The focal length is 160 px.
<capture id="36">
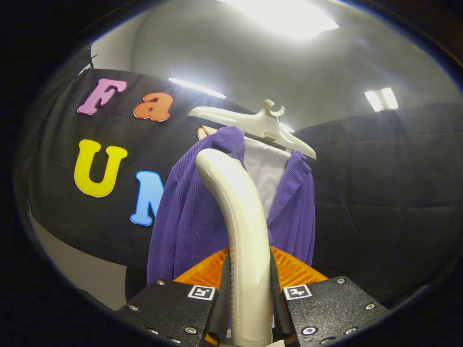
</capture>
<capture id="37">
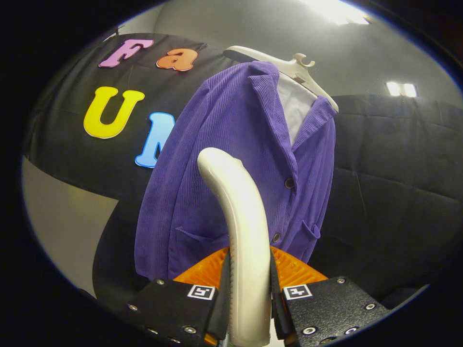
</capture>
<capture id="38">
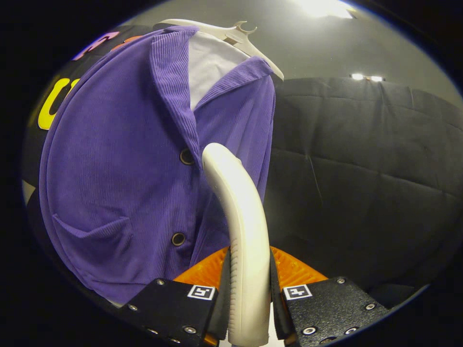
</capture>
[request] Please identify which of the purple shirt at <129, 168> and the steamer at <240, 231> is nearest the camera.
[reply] steamer
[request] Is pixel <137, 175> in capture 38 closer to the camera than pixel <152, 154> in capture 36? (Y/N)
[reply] Y.
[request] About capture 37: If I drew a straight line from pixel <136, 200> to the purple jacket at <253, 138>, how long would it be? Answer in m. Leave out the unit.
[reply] 0.692
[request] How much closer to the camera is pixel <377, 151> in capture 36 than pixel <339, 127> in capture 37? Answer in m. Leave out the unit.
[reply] 0.227
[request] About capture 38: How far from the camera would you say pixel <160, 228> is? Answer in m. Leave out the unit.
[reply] 0.156
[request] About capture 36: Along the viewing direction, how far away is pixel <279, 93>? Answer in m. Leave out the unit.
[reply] 2.170
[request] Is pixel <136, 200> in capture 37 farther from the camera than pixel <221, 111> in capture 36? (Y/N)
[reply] Y.
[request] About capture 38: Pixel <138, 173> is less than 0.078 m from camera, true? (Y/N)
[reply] N.
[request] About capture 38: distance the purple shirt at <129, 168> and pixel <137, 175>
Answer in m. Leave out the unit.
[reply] 0.012
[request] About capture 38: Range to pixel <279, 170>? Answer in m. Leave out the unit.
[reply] 0.716
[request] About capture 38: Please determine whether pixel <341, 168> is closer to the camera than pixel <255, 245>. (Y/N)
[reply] N.
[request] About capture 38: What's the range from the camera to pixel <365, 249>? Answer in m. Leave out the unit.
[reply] 0.353
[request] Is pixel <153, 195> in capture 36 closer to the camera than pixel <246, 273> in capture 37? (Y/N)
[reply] N.
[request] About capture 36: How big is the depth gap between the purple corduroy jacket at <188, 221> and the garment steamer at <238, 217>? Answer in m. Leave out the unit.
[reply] 0.116
